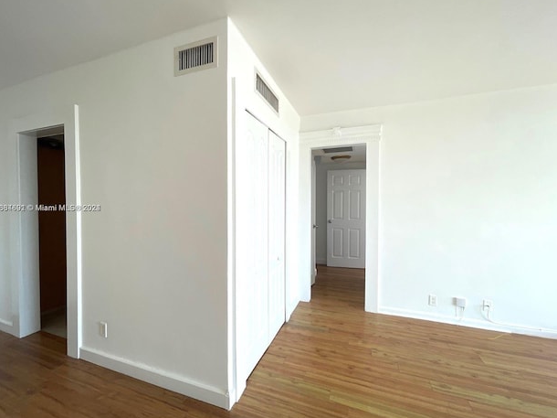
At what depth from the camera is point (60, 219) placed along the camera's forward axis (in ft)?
10.3

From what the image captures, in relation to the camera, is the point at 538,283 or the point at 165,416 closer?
the point at 165,416

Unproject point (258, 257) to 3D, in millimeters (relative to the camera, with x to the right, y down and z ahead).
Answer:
(-169, 416, 2012)

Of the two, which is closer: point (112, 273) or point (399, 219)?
point (112, 273)

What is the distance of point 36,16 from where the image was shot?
1.49 meters

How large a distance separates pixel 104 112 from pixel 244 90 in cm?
120

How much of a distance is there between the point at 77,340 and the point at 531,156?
15.6ft

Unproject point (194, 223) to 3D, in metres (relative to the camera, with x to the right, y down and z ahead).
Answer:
(-0.58, 0.10, 1.62)

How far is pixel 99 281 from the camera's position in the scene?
77.4 inches

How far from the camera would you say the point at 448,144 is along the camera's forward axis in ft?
8.94

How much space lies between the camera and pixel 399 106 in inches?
114

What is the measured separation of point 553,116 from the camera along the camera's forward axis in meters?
2.42

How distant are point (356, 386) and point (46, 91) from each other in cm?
371

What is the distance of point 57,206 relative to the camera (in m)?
3.02

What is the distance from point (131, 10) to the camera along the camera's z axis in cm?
143

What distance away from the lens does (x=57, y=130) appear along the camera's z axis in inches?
89.4

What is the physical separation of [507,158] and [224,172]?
3.01 metres

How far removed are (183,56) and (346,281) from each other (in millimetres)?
4029

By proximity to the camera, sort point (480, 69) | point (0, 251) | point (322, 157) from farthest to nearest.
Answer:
point (322, 157) → point (0, 251) → point (480, 69)

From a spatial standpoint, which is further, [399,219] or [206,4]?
[399,219]

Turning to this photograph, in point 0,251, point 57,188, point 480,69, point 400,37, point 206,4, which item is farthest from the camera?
point 57,188

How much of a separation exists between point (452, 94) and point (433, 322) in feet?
8.52

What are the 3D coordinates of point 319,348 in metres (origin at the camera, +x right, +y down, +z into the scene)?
(0.39, 1.32, 2.24)
